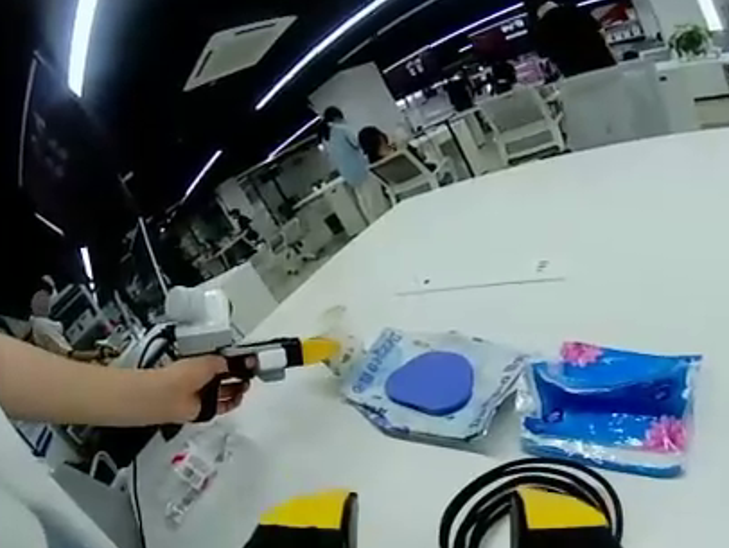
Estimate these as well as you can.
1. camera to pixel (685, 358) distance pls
approximately 20.5 cm
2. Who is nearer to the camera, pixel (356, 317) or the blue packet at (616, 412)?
the blue packet at (616, 412)
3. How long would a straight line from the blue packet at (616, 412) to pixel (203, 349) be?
approximately 38.9 cm
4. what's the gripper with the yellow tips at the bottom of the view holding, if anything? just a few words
nothing, it's empty
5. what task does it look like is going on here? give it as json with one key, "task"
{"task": "using hand-held grippers to handle items on a white table"}
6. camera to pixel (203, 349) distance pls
approximately 37.5 cm
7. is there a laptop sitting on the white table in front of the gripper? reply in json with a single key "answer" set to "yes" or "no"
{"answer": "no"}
